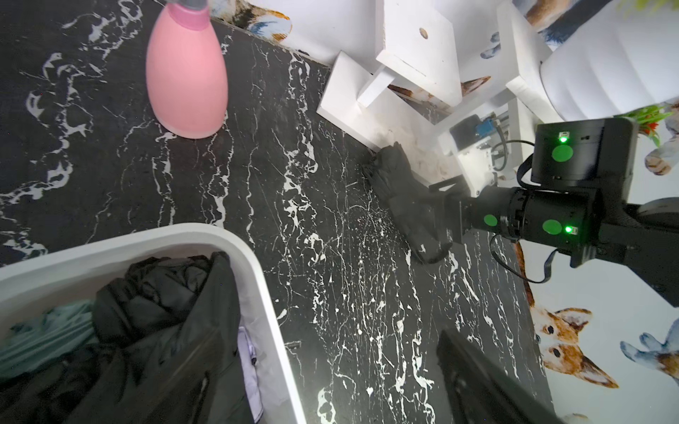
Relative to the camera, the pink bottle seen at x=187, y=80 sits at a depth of 229mm.
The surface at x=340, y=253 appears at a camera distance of 364mm.
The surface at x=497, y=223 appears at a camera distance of 277mm.
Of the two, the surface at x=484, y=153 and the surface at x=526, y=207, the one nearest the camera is the surface at x=526, y=207.
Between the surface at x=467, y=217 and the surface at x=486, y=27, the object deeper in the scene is the surface at x=486, y=27.
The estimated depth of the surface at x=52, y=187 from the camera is 232mm.
